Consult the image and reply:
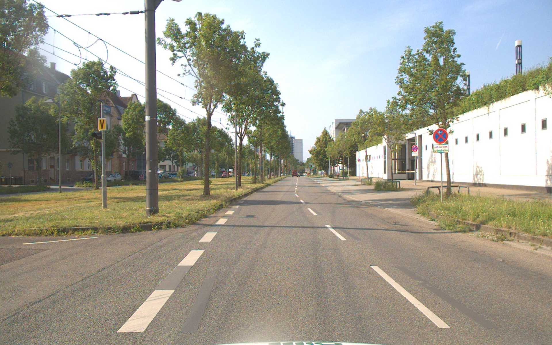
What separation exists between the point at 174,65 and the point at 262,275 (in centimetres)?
1680

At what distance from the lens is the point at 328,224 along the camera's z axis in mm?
14298

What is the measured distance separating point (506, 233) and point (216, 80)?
48.3 feet

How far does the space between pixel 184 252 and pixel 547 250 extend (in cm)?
737

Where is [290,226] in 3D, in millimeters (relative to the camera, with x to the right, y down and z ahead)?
(296, 1592, 13587)

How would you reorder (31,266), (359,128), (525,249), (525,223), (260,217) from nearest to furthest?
1. (31,266)
2. (525,249)
3. (525,223)
4. (260,217)
5. (359,128)

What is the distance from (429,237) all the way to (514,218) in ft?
7.63

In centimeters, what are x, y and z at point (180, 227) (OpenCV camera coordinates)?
(-268, 147, 1248)

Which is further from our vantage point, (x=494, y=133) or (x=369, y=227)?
(x=494, y=133)

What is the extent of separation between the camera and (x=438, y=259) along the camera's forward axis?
8566 millimetres

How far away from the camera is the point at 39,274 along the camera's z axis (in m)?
7.05

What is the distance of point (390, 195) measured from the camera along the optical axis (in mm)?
29108

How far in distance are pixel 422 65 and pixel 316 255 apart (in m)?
18.6

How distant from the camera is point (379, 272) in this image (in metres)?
7.36

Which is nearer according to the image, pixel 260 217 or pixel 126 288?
pixel 126 288

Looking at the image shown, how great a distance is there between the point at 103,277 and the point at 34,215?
1047 cm

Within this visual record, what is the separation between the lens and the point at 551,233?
33.1ft

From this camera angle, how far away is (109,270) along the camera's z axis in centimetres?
737

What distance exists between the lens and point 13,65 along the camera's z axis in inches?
1025

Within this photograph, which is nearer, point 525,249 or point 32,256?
point 32,256

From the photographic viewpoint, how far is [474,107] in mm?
36794

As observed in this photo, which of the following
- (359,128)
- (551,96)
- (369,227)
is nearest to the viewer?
(369,227)

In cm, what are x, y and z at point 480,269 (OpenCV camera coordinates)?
(338, 160, 783)
